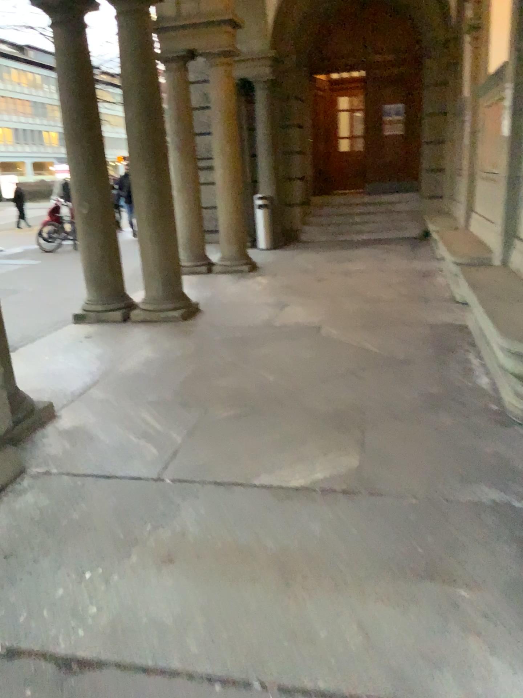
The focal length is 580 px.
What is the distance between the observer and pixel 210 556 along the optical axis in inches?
89.9

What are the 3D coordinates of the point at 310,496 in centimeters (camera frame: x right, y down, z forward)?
(23, 71, 263)

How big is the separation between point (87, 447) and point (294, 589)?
5.26 feet

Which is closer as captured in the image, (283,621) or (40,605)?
(283,621)

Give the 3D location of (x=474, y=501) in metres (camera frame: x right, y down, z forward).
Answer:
(0.93, 0.69, 2.51)

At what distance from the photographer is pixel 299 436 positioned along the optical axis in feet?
10.5

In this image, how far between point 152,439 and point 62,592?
3.96 ft

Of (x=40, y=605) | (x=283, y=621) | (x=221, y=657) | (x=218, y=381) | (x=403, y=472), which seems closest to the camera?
(x=221, y=657)

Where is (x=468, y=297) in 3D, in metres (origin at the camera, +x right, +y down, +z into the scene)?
(1.47, -0.31, 4.07)

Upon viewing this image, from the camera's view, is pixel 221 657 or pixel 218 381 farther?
pixel 218 381

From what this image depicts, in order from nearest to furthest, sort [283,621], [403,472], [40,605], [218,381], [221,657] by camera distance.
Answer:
[221,657]
[283,621]
[40,605]
[403,472]
[218,381]

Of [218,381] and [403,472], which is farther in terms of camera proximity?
[218,381]

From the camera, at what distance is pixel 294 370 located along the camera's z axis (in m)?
4.18

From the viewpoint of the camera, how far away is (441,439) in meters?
3.06

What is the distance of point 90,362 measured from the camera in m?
4.65

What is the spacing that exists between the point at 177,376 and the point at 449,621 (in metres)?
2.72

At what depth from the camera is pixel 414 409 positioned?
3.43 metres

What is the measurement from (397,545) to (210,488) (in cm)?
92

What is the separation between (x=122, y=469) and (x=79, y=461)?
0.91 ft

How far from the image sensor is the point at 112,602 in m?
2.07

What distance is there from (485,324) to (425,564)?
72.0 inches

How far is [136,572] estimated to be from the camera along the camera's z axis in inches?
87.0

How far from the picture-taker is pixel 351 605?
199cm
